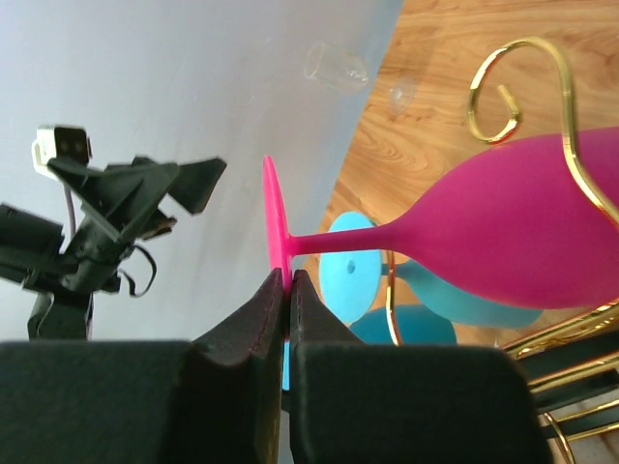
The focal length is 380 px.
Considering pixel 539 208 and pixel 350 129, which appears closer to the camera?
pixel 539 208

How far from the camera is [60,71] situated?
61.1cm

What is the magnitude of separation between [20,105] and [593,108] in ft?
2.635

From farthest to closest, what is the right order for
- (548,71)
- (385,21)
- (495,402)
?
(385,21) → (548,71) → (495,402)

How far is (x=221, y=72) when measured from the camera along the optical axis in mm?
701

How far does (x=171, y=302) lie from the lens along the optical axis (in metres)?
0.879

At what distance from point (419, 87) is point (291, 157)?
0.308 m

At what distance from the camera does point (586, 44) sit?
15.79 inches

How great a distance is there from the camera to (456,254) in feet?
0.497

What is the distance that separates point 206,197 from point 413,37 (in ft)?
1.602

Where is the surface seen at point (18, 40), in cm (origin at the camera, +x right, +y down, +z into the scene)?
(-44.4, -29.2, 57.5)

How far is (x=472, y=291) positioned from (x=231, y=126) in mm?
675

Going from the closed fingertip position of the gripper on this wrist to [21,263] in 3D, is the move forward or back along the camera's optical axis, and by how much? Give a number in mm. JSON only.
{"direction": "forward", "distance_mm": 220}

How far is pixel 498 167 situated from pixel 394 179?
50.9 cm

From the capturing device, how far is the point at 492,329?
0.446 meters

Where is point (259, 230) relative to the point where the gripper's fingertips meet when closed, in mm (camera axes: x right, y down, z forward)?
(-103, -17, 731)

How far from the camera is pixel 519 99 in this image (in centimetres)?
46.2

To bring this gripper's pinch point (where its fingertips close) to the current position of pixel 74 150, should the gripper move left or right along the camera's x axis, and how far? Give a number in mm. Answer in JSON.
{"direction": "left", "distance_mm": 242}

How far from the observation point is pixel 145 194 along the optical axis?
13.21 inches

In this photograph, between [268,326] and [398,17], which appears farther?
[398,17]

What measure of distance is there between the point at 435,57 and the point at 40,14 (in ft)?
2.035

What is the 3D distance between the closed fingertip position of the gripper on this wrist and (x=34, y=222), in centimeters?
35.1

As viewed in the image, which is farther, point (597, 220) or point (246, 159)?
point (246, 159)

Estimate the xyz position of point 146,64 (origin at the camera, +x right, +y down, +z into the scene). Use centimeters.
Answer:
(-27.9, -28.9, 65.1)

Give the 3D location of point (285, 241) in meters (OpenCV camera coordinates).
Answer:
(-0.008, 0.004, 0.137)

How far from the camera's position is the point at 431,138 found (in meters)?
0.586

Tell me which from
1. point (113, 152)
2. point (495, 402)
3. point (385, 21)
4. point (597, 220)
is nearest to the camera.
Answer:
point (495, 402)
